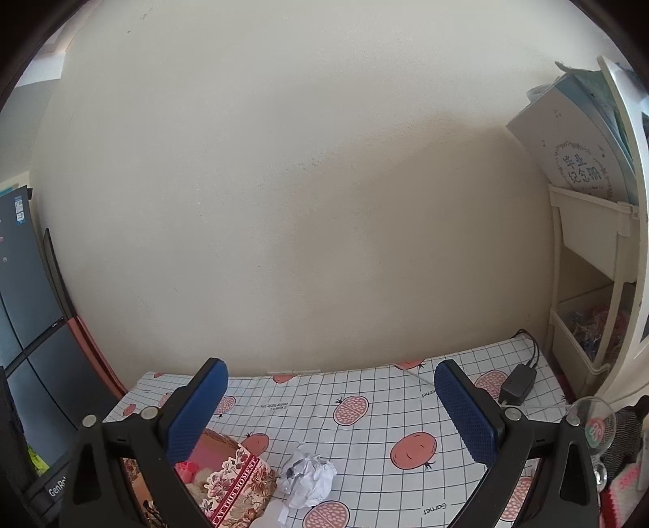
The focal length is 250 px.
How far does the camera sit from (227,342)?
2.150ft

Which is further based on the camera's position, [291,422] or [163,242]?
[163,242]

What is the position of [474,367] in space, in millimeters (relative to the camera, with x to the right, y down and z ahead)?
(270, 149, 390)

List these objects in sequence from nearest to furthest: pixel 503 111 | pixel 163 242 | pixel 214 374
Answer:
pixel 214 374 → pixel 503 111 → pixel 163 242

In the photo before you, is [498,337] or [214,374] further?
[498,337]

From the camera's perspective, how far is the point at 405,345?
528mm

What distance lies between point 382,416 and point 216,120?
2.167ft

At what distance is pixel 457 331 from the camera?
0.485 metres

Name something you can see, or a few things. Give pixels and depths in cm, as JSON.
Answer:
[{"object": "crumpled paper", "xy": [309, 479], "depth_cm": 25.3}, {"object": "box", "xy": [239, 487], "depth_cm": 23.7}, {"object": "worktop", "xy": [385, 411], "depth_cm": 38.6}]

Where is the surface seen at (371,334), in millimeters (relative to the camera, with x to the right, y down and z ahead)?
(94, 105, 536)

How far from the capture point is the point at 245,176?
44.7 centimetres

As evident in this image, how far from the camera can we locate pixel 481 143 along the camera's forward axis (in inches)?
12.75

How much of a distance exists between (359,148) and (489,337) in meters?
0.480

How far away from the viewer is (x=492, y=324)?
0.459 meters

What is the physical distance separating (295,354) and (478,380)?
0.428m

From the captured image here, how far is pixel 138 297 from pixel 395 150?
0.895 m

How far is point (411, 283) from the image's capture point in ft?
1.531

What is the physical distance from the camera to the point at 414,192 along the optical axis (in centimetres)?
39.5
